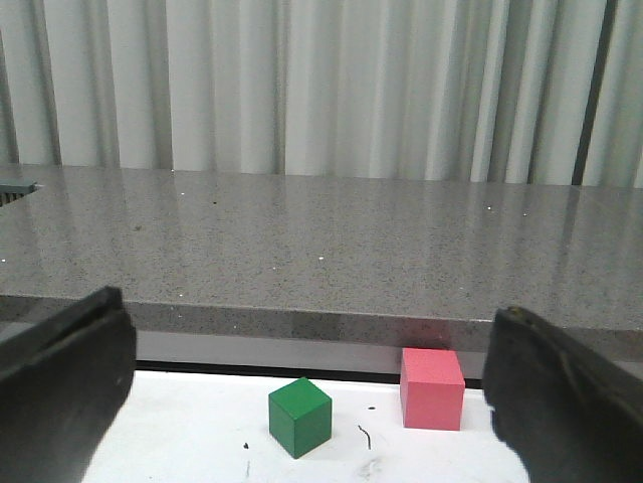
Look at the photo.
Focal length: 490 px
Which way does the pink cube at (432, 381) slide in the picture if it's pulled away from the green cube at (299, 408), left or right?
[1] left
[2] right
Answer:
[2] right
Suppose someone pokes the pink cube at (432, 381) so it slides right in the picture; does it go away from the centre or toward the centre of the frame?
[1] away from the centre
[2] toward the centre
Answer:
[1] away from the centre
